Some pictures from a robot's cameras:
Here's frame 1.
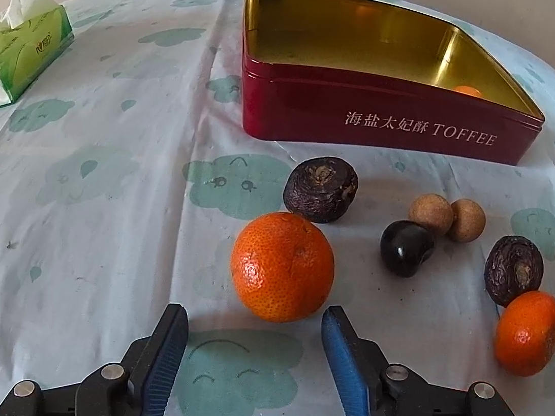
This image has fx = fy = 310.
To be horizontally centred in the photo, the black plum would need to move left.
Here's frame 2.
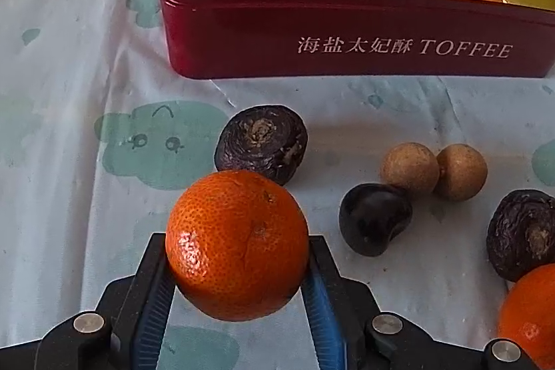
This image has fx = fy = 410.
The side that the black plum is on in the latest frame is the right.
